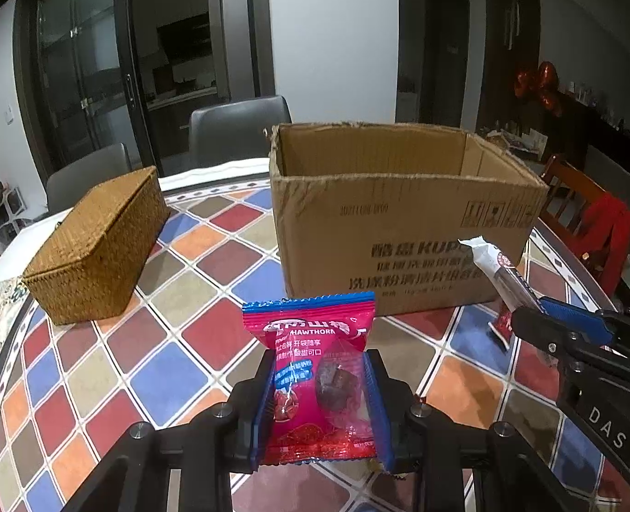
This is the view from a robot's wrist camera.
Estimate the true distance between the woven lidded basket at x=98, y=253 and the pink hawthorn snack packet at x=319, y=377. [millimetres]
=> 293
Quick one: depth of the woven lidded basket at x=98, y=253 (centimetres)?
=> 24.7
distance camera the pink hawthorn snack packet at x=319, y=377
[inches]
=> 3.5
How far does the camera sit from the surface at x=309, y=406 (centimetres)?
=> 8.4
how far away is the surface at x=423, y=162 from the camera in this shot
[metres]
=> 0.311
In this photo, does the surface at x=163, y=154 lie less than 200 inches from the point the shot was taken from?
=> yes
